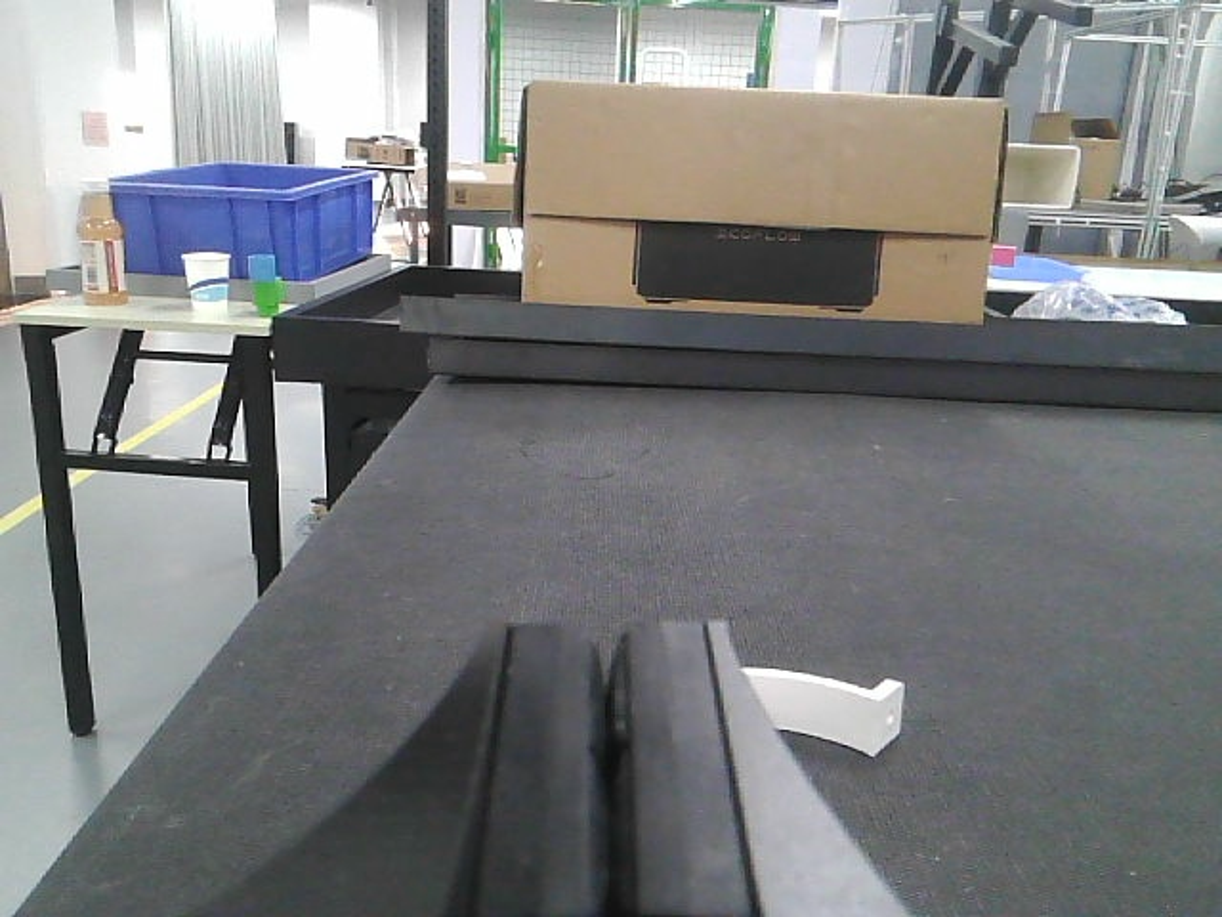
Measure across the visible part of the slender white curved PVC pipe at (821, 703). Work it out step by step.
Actual size: about 2.6 cm
Edges: (819, 737), (824, 677)
Apparent size = sqrt((824 - 819)^2 + (737 - 677)^2) = 60 px
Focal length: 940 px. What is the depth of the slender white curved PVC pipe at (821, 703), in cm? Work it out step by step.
Distance from the camera = focal length * actual size / apparent size = 940 * 2.6 / 60 = 40.7 cm
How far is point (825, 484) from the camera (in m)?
0.699
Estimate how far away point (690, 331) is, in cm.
91.7
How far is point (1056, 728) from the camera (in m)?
0.413
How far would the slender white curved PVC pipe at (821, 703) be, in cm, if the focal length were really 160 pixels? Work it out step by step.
Distance from the camera = focal length * actual size / apparent size = 160 * 2.6 / 60 = 6.9 cm
